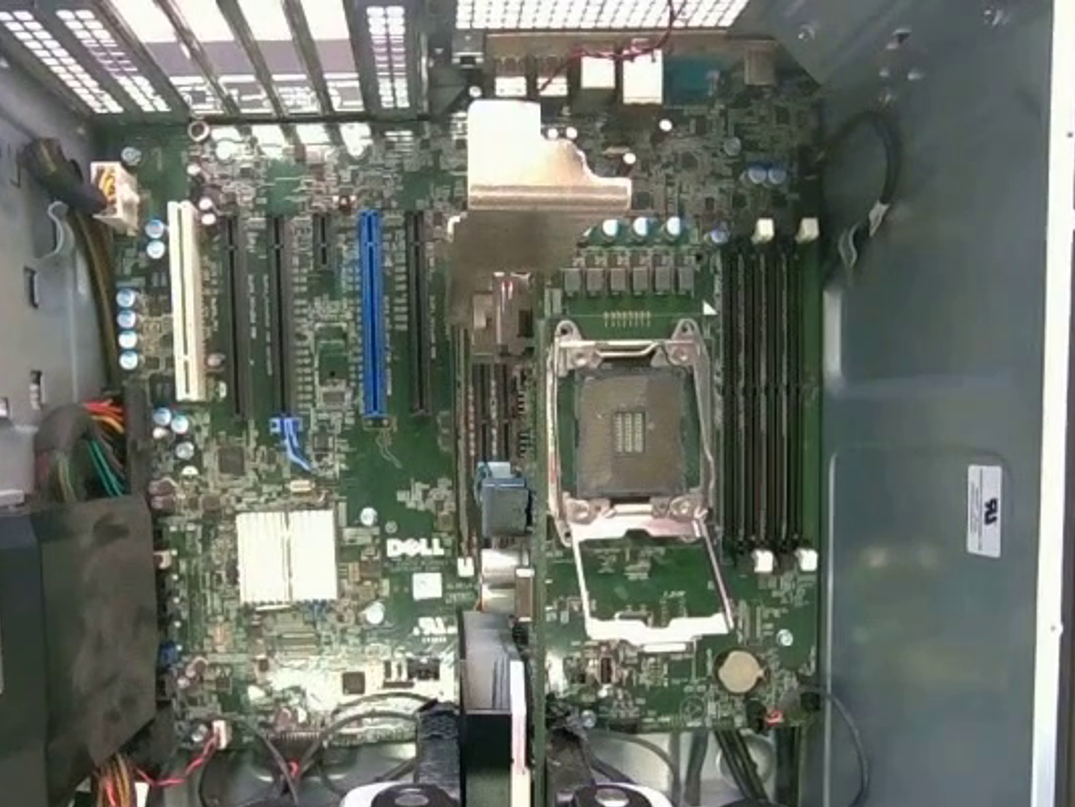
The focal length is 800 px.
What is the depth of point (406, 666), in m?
0.371
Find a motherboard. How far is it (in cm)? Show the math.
Position in the image: (376, 465)
Endpoints: (149, 412), (817, 395)
Size in pixels = √((817 - 149)² + (412 - 395)²) = 668 px
Actual size ≈ 30.4 cm
Distance = focal length · actual size / size in pixels = 800 · 30.4 / 668 = 36.4 cm
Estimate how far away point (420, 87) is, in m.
0.325
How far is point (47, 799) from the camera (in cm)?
25.3
